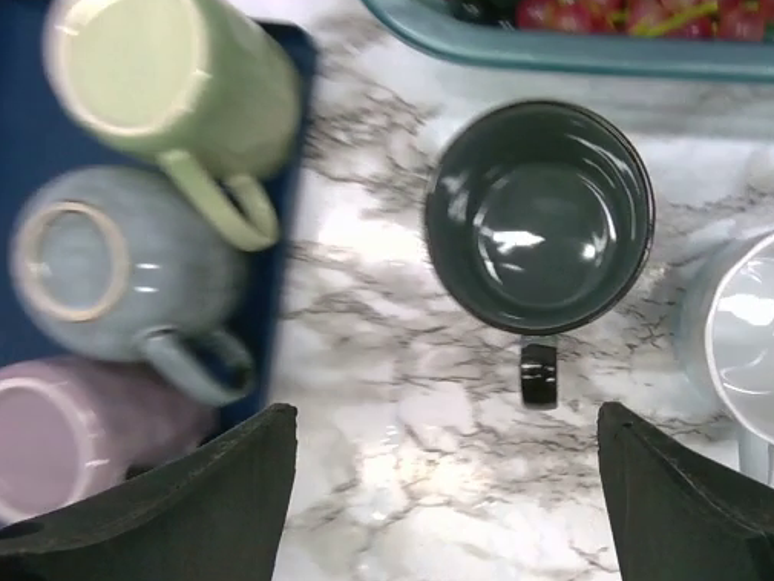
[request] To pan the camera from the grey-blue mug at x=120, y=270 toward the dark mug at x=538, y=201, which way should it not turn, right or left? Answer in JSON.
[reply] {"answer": "left"}
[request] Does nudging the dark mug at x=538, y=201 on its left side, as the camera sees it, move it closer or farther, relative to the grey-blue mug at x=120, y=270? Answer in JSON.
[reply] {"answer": "farther"}
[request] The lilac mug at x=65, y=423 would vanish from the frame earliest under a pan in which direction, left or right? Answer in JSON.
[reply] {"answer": "right"}
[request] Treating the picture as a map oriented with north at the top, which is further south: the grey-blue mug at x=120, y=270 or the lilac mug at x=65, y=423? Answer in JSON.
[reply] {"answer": "the lilac mug"}
